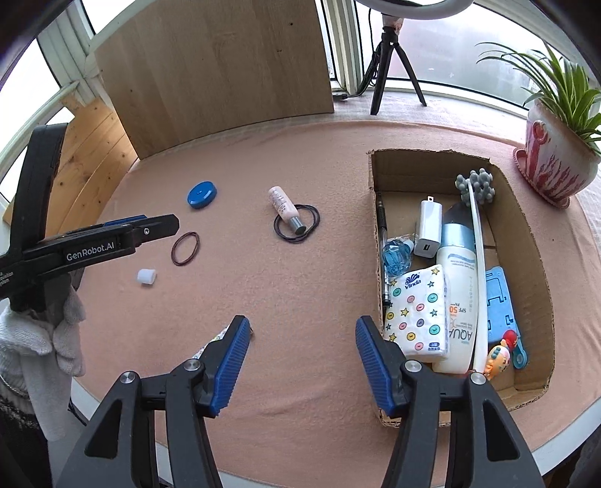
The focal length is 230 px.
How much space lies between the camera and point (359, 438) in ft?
0.51

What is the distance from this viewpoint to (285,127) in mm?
396

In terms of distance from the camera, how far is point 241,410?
186 mm

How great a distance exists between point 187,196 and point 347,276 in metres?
0.30

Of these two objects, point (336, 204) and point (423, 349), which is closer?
point (423, 349)

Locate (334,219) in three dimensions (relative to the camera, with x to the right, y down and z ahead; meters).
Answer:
(0.038, -0.048, 0.267)

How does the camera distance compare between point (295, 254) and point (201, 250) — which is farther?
point (201, 250)

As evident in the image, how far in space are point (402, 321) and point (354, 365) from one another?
6.3 centimetres

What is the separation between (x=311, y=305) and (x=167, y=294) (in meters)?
0.19

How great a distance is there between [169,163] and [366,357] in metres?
0.54

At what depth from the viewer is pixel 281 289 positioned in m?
0.24

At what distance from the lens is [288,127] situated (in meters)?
0.39

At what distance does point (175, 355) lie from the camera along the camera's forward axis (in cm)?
22.5

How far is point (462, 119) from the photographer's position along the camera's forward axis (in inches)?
13.14

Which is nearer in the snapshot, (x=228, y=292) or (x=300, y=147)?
(x=228, y=292)

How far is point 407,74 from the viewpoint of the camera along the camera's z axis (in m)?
0.39

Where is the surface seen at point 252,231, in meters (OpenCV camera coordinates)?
(-0.062, -0.037, 0.283)

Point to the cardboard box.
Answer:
[526, 240]
